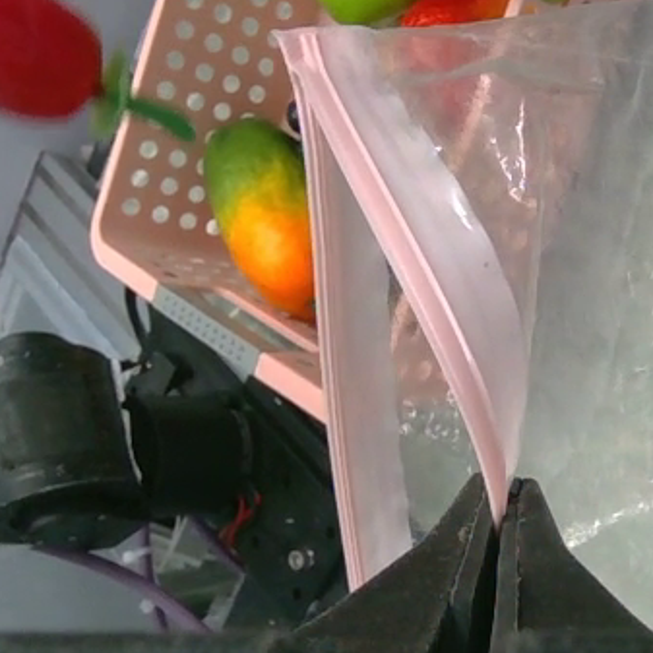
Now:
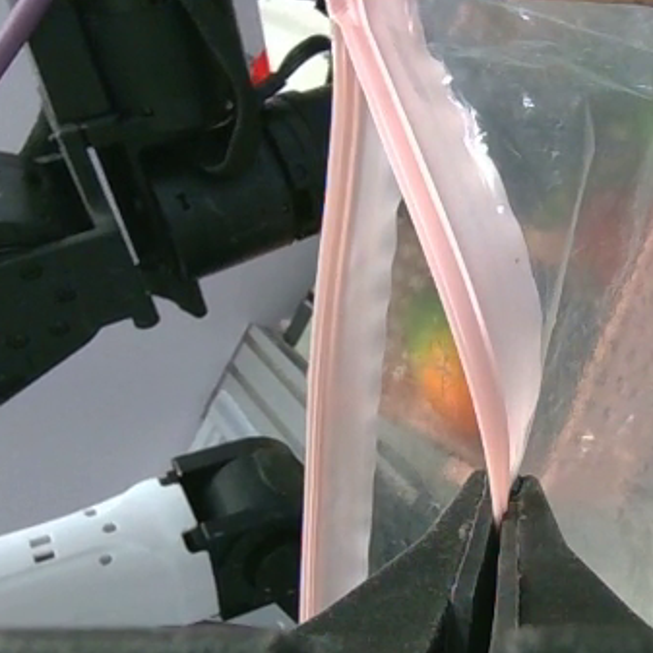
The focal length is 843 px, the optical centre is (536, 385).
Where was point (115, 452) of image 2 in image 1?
out of view
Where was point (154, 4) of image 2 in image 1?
moved
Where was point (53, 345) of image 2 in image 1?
moved
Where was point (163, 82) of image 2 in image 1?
moved
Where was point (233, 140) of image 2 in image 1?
moved
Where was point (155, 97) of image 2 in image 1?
moved
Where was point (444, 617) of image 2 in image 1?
on the gripper
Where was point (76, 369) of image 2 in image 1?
out of view
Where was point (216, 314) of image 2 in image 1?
out of view
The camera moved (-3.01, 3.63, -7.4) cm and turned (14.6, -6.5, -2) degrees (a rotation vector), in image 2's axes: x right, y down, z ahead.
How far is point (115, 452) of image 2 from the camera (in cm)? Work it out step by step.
Match in image 1: out of view, so can't triangulate
Depth: about 70.5 cm
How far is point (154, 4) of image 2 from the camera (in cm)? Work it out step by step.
Match in image 1: it moved, so can't triangulate
Depth: about 26.4 cm
